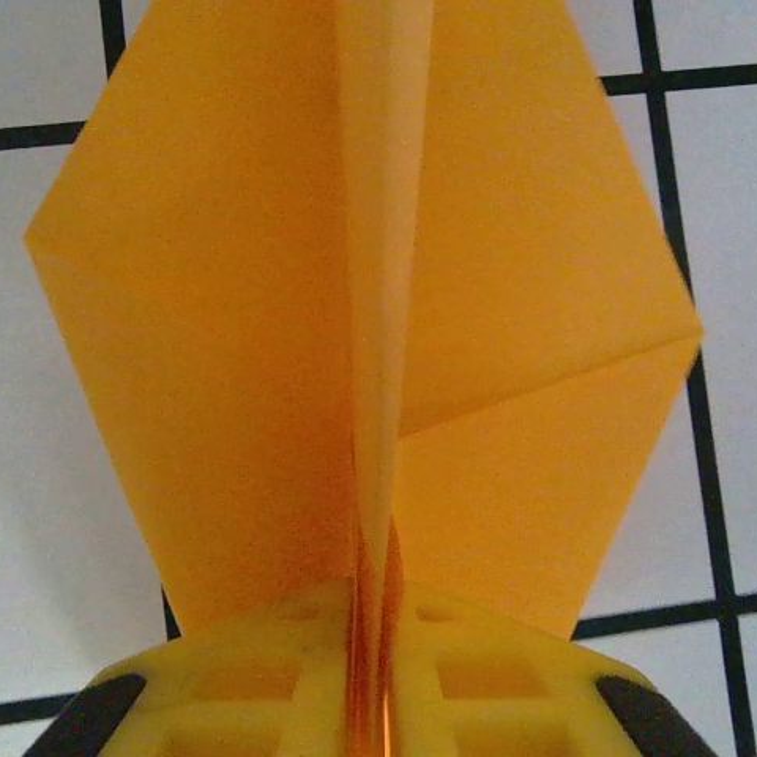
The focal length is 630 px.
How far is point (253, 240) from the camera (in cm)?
9.8
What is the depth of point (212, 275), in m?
0.097
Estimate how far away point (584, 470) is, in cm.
10.9
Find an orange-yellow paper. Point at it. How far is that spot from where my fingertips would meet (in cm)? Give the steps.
Where the fingertips would meet: at (369, 609), depth: about 9.4 cm
Orange-yellow paper: at (357, 268), depth: about 10.1 cm
Ahead = object depth - fingertip depth = 10.1 - 9.4 = 0.7 cm
Right of the fingertips: about -0.2 cm
Down from the fingertips: about -5.3 cm
Distance = sqrt(ahead^2 + right^2 + down^2) = sqrt(0.7^2 + (-0.2)^2 + (-5.3)^2) = 5.3 cm
